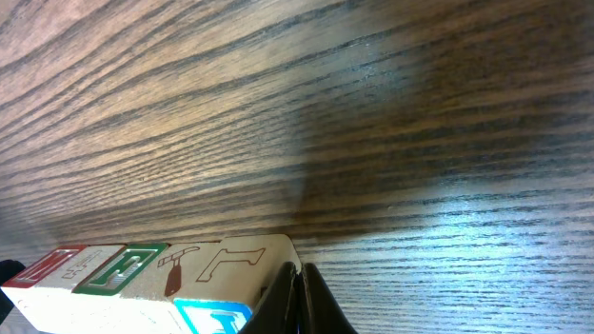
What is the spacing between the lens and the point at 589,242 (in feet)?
0.24

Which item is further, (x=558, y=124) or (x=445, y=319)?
(x=445, y=319)

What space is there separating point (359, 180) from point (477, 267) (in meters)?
0.04

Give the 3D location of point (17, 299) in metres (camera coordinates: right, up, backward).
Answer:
(-0.134, -0.063, -0.147)

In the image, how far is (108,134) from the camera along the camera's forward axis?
4.61 inches

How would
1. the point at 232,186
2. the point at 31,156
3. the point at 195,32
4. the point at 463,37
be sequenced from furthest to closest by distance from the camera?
the point at 31,156 > the point at 232,186 > the point at 195,32 > the point at 463,37

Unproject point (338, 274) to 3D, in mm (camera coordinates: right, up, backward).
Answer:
(14, -37, -107)

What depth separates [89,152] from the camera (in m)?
0.13

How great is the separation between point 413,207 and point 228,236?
6.9 centimetres

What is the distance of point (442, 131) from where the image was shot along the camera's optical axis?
0.245 ft

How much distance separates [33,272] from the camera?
5.91 inches

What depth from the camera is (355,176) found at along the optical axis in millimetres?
88

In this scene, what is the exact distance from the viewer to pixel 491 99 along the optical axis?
68mm

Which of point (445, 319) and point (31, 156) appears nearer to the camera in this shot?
point (445, 319)

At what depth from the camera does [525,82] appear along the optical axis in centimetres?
6.4

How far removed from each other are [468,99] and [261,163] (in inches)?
2.34

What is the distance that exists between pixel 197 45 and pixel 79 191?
102 mm

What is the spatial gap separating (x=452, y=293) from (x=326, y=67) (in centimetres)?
7.8

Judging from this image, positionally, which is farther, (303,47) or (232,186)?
(232,186)

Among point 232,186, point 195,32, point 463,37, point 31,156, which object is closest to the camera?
point 463,37

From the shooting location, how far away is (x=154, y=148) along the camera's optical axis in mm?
112

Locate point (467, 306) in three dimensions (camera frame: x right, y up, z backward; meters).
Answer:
(0.053, -0.043, -0.095)
